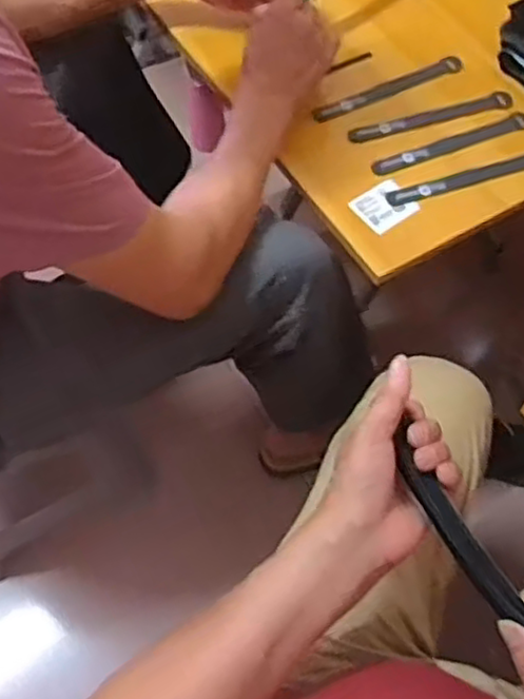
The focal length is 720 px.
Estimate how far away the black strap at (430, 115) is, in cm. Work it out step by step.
Edges: (347, 137), (511, 97)
True size ≈ 18.8 cm
Size in pixels = sqrt((511 - 347)^2 + (137 - 97)^2) = 169 px
Distance from the camera = focal length * true size / size in pixels = 720 * 18.8 / 169 = 80.1 cm
